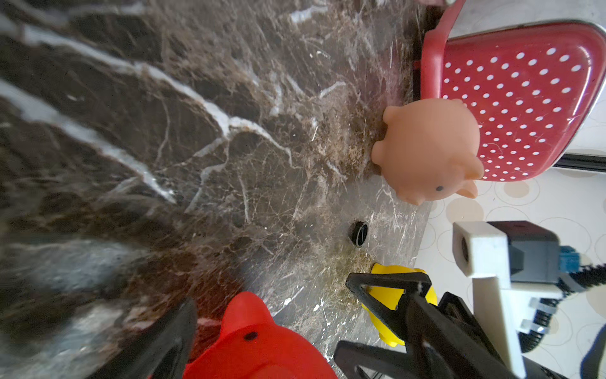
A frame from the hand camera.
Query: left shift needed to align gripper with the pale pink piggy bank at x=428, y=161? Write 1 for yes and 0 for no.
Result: 0
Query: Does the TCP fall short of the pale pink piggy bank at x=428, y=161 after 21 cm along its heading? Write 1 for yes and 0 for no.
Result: 0
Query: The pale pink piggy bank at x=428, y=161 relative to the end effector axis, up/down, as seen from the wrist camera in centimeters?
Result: up: 1.1
